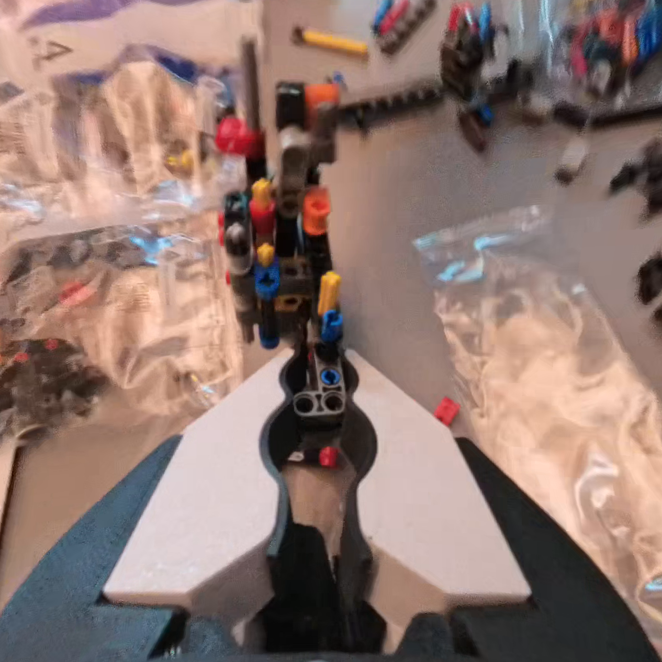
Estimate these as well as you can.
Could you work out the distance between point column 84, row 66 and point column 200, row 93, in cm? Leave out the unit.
8.0
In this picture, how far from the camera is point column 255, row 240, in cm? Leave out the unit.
13.0
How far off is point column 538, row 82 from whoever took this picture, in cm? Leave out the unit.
22.9
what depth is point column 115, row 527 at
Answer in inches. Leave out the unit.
2.7
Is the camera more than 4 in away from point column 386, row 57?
yes
